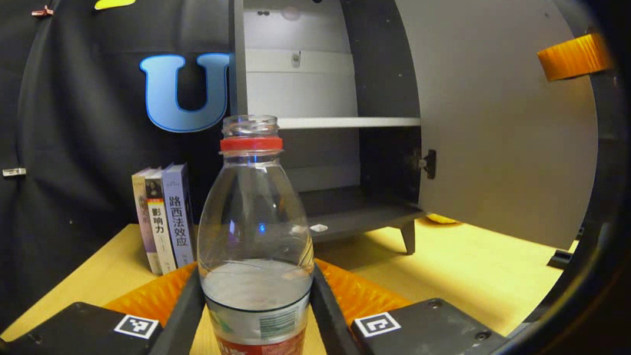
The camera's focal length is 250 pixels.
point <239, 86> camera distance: 30.7 centimeters
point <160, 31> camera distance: 56.6 centimeters
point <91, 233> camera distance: 58.0 centimeters
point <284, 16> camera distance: 58.3 centimeters
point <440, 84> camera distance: 39.0 centimeters
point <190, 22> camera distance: 61.0 centimeters
